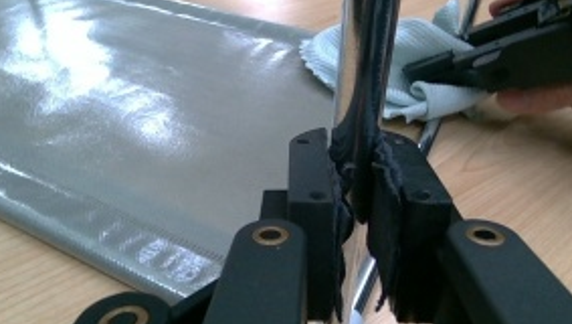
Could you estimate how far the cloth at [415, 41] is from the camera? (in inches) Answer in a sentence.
From the lens, the cloth at [415, 41] is about 11 inches away.

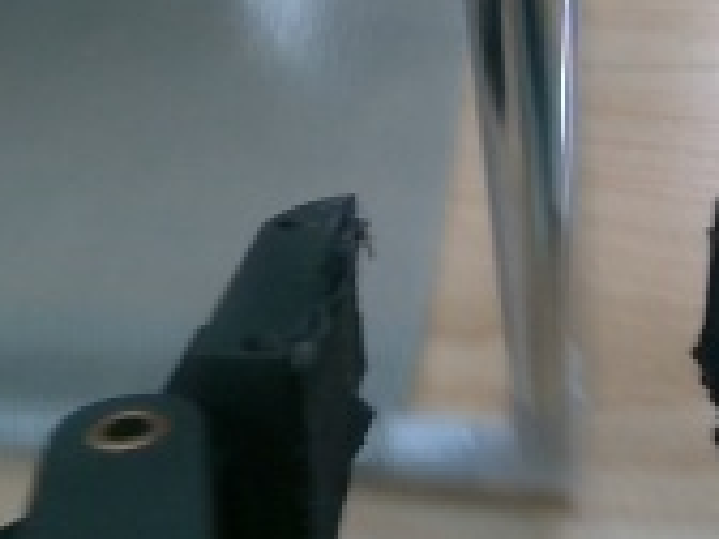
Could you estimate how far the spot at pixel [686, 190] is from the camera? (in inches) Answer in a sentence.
From the lens, the spot at pixel [686, 190] is about 8 inches away.

